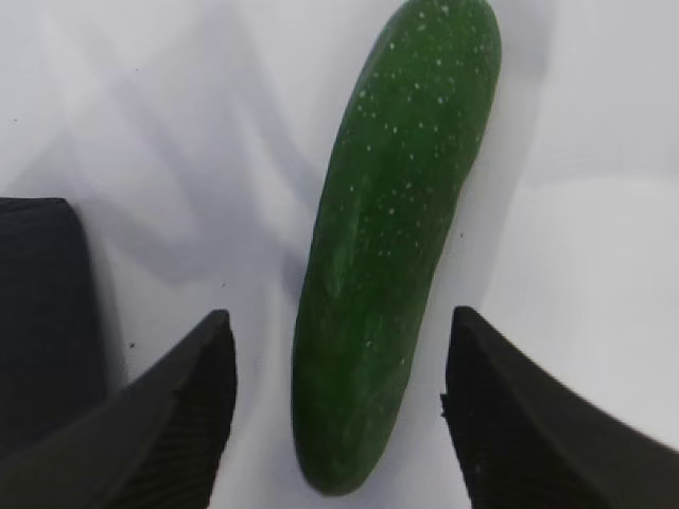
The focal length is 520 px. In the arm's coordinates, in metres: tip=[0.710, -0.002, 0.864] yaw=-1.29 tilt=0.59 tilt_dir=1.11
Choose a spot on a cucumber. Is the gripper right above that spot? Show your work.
Cucumber: at (393, 244)
Going straight down, the gripper lands at: (409, 305)
Gap right in the picture ≈ -0.003 m
Gap up in the picture ≈ 0.021 m
Picture right, in the arm's axes = (cos(yaw), sin(yaw)) = (cos(-1.29), sin(-1.29)) = (0.277, -0.961)
Picture up, in the arm's axes = (-sin(yaw), cos(yaw)) = (0.961, 0.277)
Move = gap right × picture right + gap up × picture up = -0.003 × (0.277, -0.961) + 0.021 × (0.961, 0.277) = (0.019, 0.009) m
Goal = tip + move = (0.710, -0.002) + (0.019, 0.009) = (0.729, 0.007) m
Length of the move = √(0.019² + 0.009²) = 0.021 m
Lined up (within 0.02 m)? 0.021 ≥ 0.02, so no
